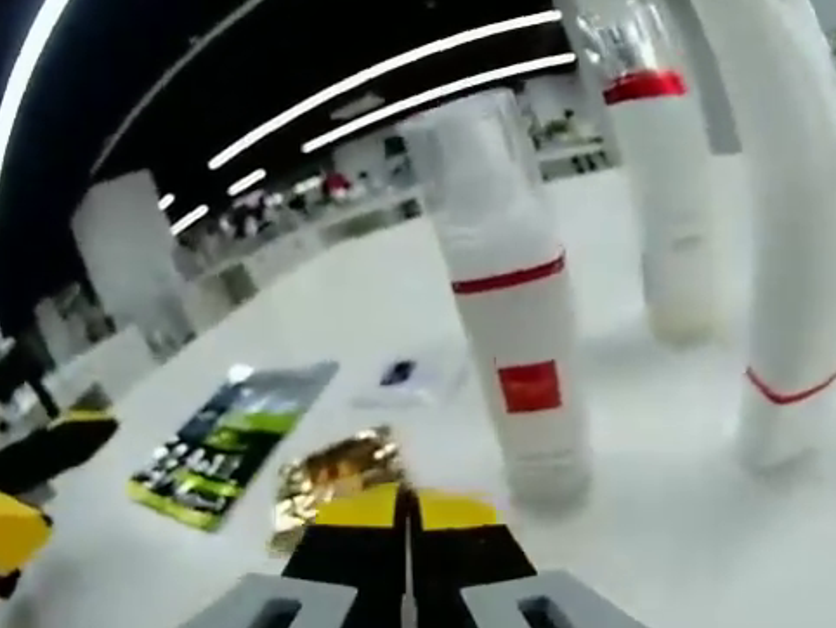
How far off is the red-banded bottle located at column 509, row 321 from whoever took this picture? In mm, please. Approx. 83 mm.
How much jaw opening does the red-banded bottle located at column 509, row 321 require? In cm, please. Approx. 2.8 cm.
